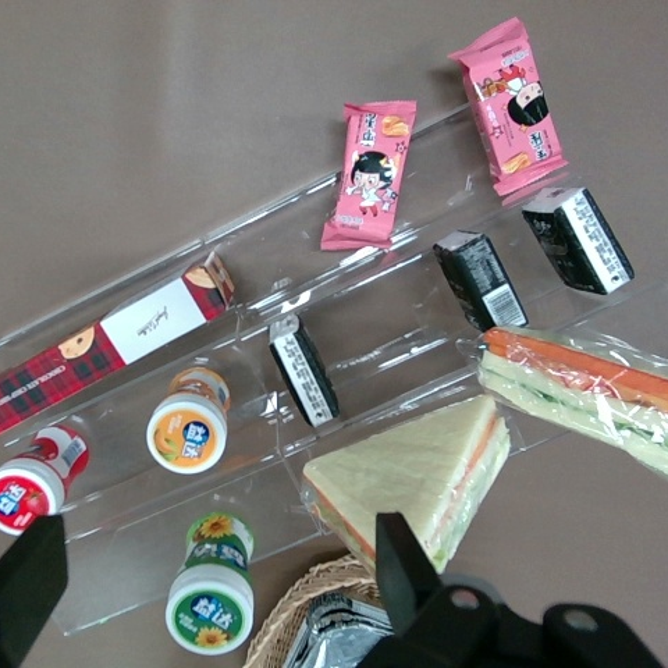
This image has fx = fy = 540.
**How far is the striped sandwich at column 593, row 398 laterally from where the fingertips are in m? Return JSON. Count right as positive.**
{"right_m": 0.205}

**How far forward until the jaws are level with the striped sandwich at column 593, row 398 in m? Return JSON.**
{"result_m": 0.160}

